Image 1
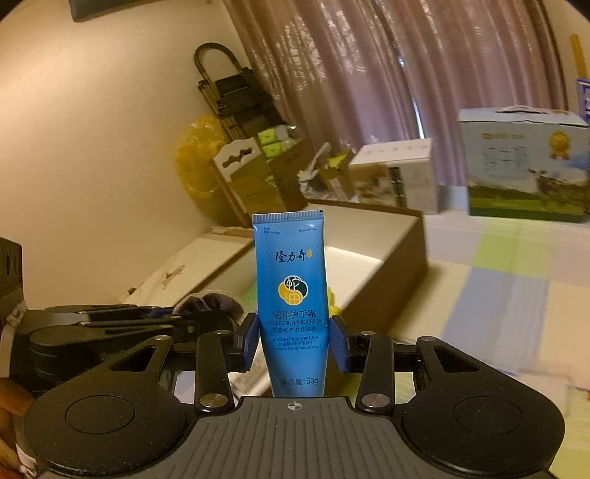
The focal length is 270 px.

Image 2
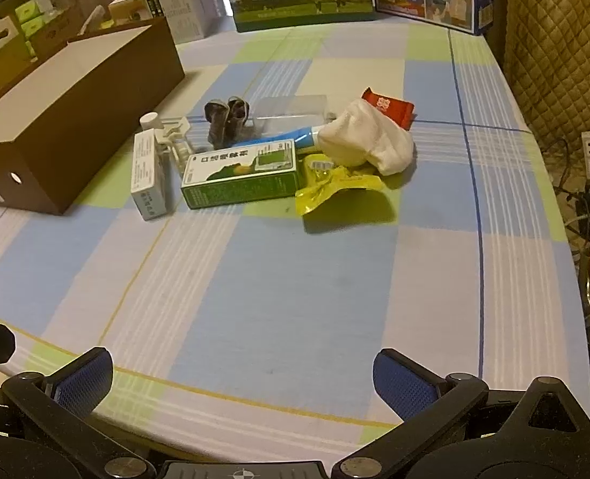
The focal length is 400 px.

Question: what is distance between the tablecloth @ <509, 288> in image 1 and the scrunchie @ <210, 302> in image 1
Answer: 40.6 cm.

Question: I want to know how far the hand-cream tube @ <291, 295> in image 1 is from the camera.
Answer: 13.3 cm.

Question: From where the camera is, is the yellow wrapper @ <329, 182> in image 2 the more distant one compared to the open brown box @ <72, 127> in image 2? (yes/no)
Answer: No.

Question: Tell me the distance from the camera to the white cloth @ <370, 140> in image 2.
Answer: 36.5 cm.

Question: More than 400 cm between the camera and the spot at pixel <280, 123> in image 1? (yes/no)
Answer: No.

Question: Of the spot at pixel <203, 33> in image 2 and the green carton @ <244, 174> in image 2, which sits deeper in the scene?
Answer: The spot at pixel <203, 33> in image 2.

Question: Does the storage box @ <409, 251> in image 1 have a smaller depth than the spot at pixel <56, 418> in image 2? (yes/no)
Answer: No.

